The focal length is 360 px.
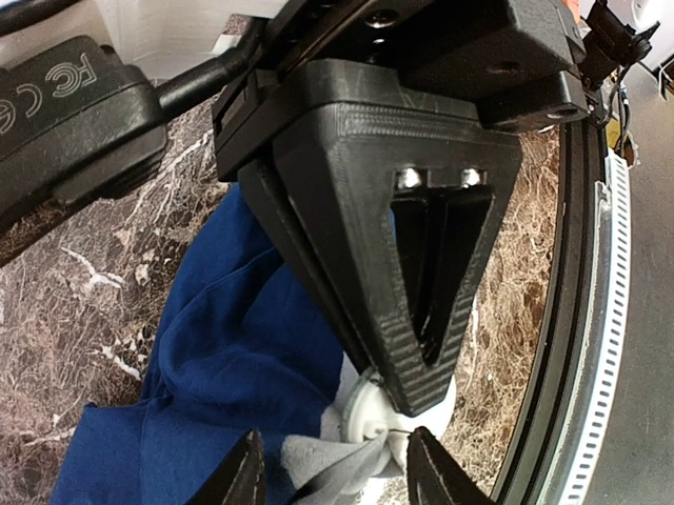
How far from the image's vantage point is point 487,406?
0.850 ft

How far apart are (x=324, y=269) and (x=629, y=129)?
1.850 ft

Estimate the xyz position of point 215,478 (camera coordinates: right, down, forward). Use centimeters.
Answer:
(-2.5, 4.9, 6.6)

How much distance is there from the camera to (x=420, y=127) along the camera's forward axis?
67 millimetres

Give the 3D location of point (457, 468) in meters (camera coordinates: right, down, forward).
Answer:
(0.029, 0.048, 0.067)

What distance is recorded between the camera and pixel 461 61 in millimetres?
58

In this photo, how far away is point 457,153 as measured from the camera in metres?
0.075

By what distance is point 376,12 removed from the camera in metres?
0.053

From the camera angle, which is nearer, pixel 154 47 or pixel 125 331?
pixel 154 47

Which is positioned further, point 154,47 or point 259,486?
point 259,486

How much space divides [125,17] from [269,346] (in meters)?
0.183

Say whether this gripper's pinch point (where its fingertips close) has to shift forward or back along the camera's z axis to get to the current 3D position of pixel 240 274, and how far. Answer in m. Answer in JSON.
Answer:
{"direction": "forward", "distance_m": 0.141}

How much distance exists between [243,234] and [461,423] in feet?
0.731

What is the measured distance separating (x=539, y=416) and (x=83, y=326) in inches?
15.33

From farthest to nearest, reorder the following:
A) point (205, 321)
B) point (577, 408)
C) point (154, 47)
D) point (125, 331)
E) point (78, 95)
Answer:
point (577, 408)
point (125, 331)
point (205, 321)
point (154, 47)
point (78, 95)

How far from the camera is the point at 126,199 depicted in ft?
0.865

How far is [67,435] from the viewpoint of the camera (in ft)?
0.683

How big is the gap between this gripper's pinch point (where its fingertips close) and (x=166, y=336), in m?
0.155

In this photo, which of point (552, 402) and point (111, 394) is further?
point (552, 402)

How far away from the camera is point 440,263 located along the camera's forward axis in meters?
0.096

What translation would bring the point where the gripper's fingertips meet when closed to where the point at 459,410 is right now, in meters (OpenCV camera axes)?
(0.102, 0.070, 0.163)

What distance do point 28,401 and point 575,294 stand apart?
19.84 inches

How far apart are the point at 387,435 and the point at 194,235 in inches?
8.72

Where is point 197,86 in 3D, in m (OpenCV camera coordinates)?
(-0.026, -0.033, 0.063)

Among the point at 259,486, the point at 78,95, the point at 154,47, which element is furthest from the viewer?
the point at 259,486

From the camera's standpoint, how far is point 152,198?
0.267 meters

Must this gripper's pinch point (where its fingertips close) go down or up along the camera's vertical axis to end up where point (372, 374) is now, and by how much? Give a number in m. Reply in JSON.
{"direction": "up", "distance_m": 0.023}
